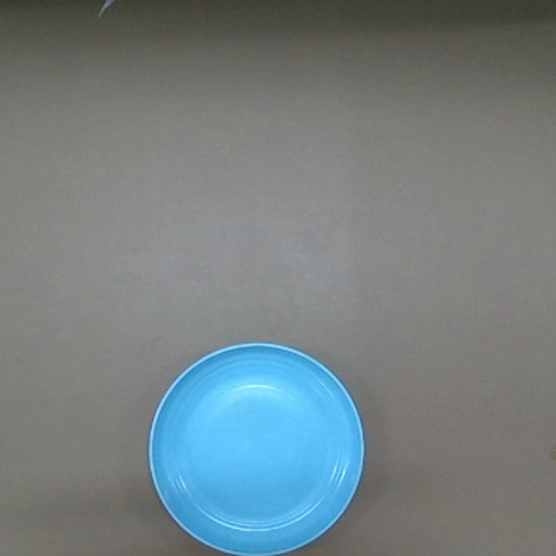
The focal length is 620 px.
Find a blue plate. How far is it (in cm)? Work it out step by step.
Pixel: (255, 442)
Edges: (149, 449), (363, 449)
Apparent span = 363 − 149 = 214 px
True span ≈ 19.8 cm
Distance = focal length × true span ÷ apparent span = 620 × 19.8 ÷ 214 = 57.4 cm
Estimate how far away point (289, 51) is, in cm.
58.2
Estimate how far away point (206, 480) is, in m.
0.580
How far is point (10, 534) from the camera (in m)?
0.580
